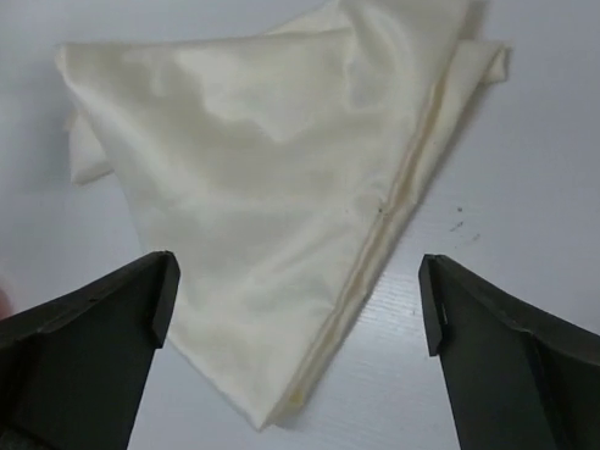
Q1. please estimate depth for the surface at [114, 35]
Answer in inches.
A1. 21.8 in.

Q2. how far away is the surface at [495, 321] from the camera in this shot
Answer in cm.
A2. 9.3 cm.

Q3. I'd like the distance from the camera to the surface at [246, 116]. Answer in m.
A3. 0.420 m.

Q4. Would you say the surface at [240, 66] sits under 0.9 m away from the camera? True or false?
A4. True.

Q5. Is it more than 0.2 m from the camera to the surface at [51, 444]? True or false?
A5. False.

